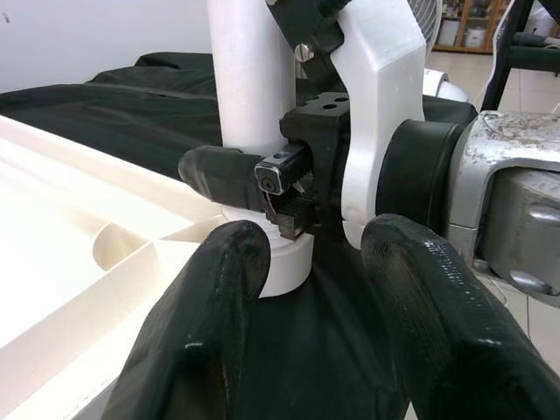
The camera is separated from the point at (101, 132) by 16.0 inches.
Relative to the camera, the point at (59, 276) sits at a depth of 8.2 inches.
The real-world distance between the point at (59, 276) and the point at (521, 243) is approximately 9.0 inches.
Looking through the camera, the point at (41, 212) is about 10.3 inches away.
